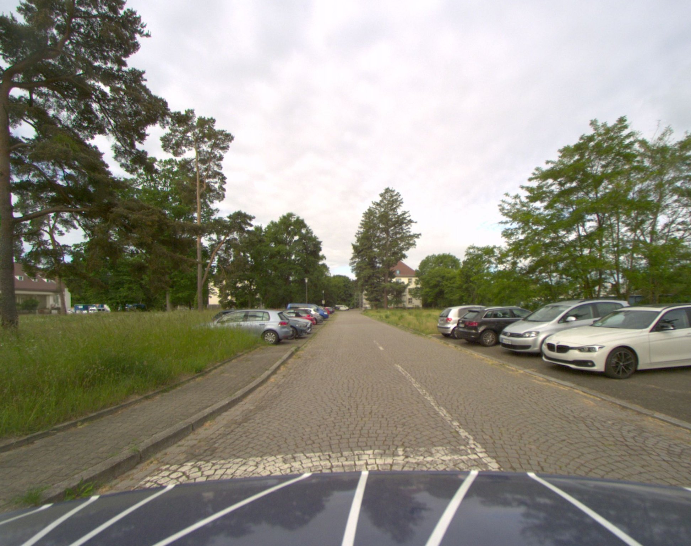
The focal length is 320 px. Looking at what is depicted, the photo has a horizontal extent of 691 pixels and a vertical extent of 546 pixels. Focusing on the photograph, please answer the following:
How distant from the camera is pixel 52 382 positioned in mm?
4787

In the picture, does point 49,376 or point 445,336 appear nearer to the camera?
point 49,376

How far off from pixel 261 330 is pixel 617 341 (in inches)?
446

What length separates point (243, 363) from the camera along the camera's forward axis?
912 cm

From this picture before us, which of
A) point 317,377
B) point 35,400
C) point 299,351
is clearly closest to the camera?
point 35,400

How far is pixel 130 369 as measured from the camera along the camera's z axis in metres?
5.72

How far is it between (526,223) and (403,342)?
821cm

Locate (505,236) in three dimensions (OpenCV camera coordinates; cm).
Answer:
(865, -189, 1716)

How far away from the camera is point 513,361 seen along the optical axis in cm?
905

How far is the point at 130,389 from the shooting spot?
535 centimetres

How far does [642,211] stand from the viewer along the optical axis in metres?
13.0

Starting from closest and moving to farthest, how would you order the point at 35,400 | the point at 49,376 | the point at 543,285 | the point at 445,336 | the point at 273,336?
the point at 35,400 < the point at 49,376 < the point at 273,336 < the point at 445,336 < the point at 543,285

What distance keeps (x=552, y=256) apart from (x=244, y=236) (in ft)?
176

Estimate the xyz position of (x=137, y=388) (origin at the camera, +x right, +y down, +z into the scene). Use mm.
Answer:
(-3495, 1970, 5520)

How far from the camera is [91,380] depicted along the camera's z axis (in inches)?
201

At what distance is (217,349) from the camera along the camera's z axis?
9327mm

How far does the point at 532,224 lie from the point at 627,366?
1258 cm

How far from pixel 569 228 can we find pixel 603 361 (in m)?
11.1

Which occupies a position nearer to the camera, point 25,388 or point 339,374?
point 25,388

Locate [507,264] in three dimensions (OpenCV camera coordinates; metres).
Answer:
(8.74, -0.41, 16.94)

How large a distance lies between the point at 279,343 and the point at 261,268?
6563 cm

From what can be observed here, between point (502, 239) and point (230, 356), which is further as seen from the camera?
point (502, 239)

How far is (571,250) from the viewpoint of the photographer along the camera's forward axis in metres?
15.3
